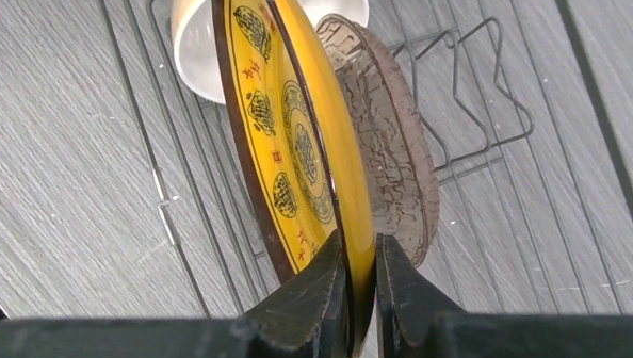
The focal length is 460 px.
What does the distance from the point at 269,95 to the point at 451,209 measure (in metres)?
0.22

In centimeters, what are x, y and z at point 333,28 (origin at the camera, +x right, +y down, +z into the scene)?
(0.9, -7.6, 23.5)

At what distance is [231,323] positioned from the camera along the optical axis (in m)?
0.03

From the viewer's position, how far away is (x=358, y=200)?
0.376 ft

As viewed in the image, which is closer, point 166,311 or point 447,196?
point 166,311

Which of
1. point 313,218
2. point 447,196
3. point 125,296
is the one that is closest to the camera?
point 313,218

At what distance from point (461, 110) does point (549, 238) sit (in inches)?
5.27

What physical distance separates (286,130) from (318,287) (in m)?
0.12

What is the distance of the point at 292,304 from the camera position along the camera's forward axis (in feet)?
0.28

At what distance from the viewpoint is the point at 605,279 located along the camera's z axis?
0.38m

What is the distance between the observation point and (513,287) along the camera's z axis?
36.7 cm

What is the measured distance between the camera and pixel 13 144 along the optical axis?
12.99 inches

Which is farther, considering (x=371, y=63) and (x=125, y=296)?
(x=125, y=296)

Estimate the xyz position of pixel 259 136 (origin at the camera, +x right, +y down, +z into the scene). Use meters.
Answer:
(-0.026, -0.020, 0.224)

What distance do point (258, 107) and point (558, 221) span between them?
0.29 m

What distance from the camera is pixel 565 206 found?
378 mm

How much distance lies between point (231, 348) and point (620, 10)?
498mm

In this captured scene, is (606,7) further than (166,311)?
Yes

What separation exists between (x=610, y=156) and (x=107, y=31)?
0.41m

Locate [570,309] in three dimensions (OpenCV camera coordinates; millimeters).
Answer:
(220, 113, 372)

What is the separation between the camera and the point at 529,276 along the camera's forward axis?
0.37m

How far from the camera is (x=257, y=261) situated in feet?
1.12

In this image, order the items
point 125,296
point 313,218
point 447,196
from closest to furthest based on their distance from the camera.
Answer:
1. point 313,218
2. point 125,296
3. point 447,196
